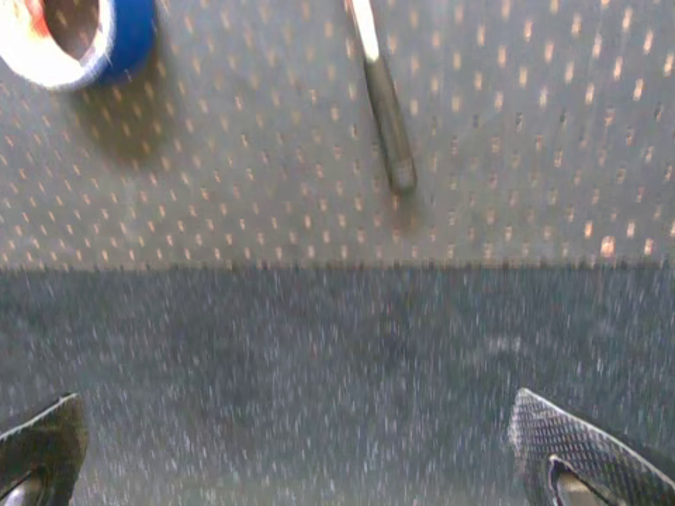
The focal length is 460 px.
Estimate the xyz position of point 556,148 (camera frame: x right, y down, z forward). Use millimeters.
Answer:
(136, -66, 300)

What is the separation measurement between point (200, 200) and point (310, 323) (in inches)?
5.07

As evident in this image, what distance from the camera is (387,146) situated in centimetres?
31.0

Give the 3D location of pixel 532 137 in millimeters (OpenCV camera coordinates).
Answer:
(121, -73, 299)

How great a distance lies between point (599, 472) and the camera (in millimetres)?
74

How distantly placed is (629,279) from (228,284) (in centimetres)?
27.9

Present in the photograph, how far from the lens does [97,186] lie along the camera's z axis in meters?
0.351

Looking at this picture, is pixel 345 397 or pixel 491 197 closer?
pixel 345 397

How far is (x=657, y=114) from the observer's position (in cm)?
28.6

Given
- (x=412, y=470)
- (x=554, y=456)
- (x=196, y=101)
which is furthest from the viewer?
(x=196, y=101)

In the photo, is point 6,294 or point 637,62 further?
point 6,294

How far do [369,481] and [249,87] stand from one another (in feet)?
0.806

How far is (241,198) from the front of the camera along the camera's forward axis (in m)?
0.341

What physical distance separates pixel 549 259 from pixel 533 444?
268 mm

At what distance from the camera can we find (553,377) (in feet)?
0.851

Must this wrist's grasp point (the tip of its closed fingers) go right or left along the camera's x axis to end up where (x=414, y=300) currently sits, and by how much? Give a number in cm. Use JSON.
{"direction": "right", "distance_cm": 6.0}

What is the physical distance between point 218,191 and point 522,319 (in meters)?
0.227

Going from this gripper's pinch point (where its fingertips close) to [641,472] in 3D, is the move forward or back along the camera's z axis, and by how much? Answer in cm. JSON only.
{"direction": "back", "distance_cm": 2.9}

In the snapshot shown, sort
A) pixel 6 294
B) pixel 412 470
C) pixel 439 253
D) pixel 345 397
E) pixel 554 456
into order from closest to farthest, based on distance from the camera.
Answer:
pixel 554 456 → pixel 412 470 → pixel 345 397 → pixel 439 253 → pixel 6 294

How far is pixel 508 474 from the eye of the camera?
8.55 inches

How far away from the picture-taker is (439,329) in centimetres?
29.5

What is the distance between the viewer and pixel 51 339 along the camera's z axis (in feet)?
1.044

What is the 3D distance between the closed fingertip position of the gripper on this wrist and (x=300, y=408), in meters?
0.165

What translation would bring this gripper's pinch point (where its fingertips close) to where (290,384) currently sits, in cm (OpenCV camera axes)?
(-2.0, 4.6, 17.0)

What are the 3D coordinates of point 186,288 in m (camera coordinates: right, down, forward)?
(-0.119, 0.028, 0.353)

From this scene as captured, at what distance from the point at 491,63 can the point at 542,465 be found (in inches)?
9.87

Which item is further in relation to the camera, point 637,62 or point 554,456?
point 637,62
